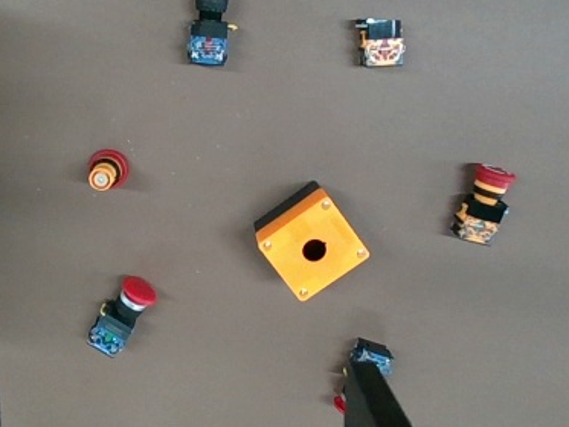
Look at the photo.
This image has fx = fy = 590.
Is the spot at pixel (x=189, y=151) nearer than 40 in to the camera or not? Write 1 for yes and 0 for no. 1
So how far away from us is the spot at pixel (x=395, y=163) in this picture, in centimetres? That's 59.8 cm.
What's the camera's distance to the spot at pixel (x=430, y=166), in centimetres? The spot at pixel (x=430, y=166) sits about 60.3 cm away.
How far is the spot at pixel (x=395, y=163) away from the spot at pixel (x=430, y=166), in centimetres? Looks like 3.6 cm.
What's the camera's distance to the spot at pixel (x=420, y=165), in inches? Depth: 23.7 in.
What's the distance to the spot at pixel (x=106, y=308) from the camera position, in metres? It's about 0.585 m away.
